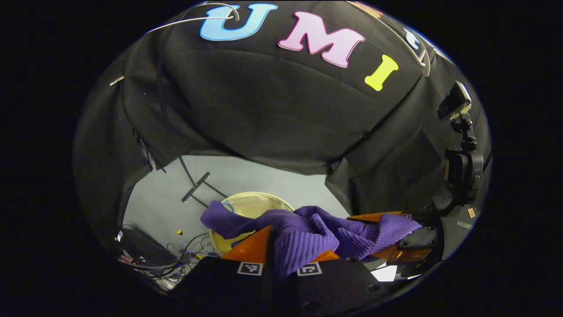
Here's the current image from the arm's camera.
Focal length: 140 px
Input: black cloth wall visible?
Output: Yes.
Input: What is the depth value of point 184,114, in centimetres?
Output: 60.9
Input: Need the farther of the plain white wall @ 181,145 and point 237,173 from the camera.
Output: No plain white wall in this image.
